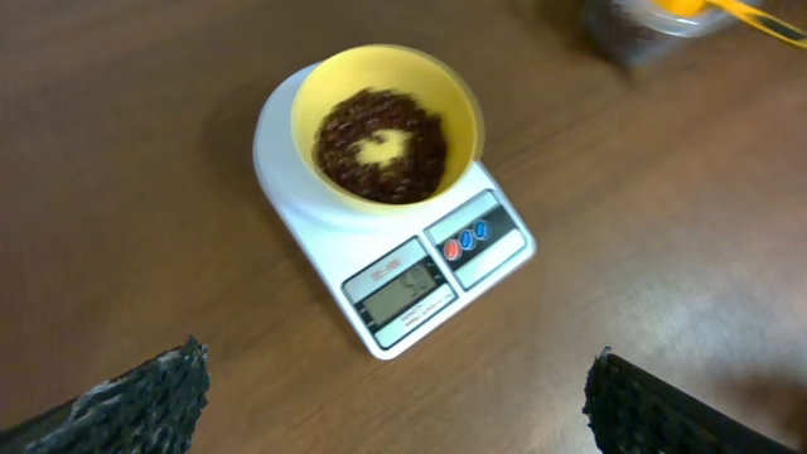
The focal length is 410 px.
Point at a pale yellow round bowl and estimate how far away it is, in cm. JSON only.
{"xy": [380, 67], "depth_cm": 29.4}
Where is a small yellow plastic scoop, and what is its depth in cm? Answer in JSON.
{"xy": [766, 25], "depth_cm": 34.0}
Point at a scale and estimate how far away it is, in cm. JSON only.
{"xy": [407, 264], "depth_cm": 29.8}
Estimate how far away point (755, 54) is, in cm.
46.2
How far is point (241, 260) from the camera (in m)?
0.302
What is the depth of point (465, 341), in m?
0.305
